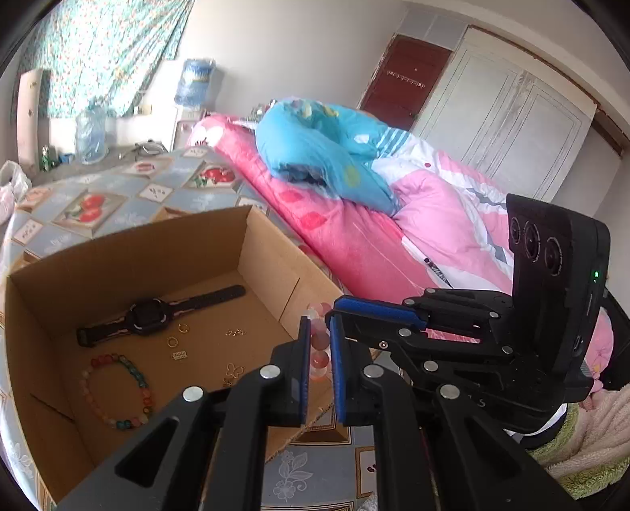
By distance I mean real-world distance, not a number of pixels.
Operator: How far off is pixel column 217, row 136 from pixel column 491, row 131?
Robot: 228.8 cm
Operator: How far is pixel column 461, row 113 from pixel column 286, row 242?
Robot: 250.6 cm
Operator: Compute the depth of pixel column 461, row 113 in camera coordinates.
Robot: 177.9 cm
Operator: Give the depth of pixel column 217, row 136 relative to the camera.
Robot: 63.5 cm
